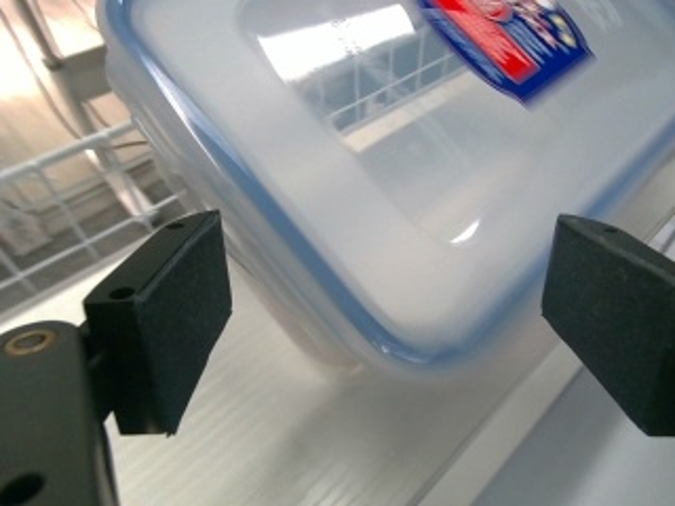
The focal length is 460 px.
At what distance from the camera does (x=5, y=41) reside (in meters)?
1.369

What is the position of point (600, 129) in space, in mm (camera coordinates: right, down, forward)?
(105, -50, 178)

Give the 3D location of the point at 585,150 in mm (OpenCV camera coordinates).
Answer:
(97, -40, 175)

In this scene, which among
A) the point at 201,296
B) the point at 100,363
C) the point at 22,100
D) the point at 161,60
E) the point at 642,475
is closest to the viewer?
the point at 100,363

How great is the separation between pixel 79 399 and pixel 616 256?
0.093 m

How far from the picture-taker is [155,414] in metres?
0.079

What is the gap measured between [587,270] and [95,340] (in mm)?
95

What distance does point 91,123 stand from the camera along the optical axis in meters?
1.526

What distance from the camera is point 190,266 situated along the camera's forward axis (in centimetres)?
9.0

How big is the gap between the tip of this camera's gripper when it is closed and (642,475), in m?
0.316

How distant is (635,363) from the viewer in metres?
0.083

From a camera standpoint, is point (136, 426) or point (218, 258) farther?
point (218, 258)

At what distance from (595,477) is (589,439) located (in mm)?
26

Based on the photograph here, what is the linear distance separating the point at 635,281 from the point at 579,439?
0.301 metres

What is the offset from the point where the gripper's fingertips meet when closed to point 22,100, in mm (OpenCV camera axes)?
(-1014, -488, 1376)

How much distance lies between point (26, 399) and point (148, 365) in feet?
0.061

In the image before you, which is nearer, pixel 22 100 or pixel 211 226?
pixel 211 226

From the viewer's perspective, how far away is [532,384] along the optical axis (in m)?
0.338

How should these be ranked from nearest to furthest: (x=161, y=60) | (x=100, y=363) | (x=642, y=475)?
1. (x=100, y=363)
2. (x=161, y=60)
3. (x=642, y=475)

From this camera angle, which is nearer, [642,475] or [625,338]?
[625,338]

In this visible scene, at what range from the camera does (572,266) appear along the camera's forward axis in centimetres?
10.0

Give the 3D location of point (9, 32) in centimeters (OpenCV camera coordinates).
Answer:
(-95.0, -64.0, 136.1)

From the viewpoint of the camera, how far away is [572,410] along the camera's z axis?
0.338 meters

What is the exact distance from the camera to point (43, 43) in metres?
1.359

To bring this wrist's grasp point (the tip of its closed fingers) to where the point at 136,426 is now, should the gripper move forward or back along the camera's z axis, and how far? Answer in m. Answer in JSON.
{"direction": "back", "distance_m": 0.031}

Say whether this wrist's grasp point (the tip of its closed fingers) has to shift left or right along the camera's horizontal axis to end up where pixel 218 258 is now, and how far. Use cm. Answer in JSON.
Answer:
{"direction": "left", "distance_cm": 4.1}

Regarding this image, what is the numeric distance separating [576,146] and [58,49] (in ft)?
5.248
